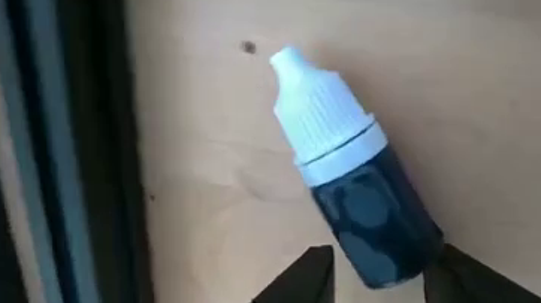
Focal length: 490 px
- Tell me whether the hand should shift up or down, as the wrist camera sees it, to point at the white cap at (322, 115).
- up
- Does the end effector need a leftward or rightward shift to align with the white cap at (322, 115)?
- left
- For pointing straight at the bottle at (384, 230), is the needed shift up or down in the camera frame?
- up
